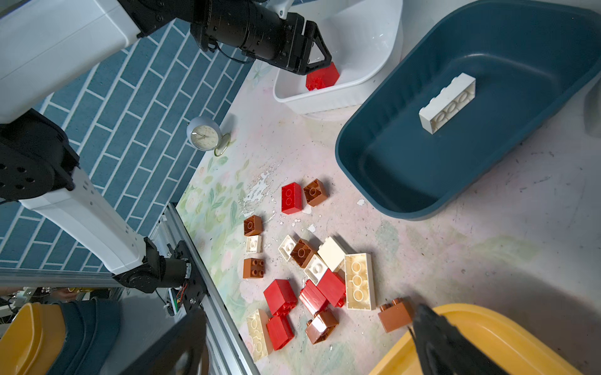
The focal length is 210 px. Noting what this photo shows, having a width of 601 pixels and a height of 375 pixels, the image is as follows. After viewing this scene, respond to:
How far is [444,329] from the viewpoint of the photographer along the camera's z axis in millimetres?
77

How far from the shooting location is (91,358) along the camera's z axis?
0.602 m

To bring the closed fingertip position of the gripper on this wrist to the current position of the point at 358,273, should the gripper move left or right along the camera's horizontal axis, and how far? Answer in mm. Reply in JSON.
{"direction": "right", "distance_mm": 72}

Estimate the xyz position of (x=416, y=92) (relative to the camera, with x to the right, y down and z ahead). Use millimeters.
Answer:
(164, -144, 312)

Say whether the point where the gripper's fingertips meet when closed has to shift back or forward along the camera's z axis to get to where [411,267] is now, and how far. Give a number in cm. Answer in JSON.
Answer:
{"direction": "forward", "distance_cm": 16.7}

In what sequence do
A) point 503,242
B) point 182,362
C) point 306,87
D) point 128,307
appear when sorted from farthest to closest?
point 128,307
point 306,87
point 503,242
point 182,362

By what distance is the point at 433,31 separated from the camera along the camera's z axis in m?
0.268

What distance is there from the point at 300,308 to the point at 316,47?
38.3 centimetres

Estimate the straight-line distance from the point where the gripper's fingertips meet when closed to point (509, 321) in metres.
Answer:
0.170

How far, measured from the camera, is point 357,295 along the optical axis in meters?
0.273

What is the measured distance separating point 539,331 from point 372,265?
0.512 feet

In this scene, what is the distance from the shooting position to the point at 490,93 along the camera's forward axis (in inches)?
10.48

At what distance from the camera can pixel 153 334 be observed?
54.2cm

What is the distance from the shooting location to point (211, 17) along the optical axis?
0.243 meters

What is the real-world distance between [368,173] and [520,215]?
0.172 metres

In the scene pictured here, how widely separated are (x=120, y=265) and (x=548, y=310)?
1.918ft

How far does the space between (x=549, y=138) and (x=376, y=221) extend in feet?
0.652

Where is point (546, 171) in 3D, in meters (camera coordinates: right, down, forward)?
(0.250, -0.025, 0.218)

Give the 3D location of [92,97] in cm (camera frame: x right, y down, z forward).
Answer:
(-53.1, -23.1, 52.5)

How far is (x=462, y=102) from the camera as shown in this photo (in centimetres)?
27.4

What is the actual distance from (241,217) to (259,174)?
0.102 meters

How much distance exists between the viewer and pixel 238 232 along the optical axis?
1.554ft

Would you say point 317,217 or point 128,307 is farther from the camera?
point 128,307

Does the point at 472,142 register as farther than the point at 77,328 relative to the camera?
No

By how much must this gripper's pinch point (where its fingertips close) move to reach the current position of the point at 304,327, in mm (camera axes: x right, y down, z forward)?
(-1, 135, 223)

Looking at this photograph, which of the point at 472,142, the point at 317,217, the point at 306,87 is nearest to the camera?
the point at 472,142

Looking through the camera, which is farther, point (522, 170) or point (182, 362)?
point (522, 170)
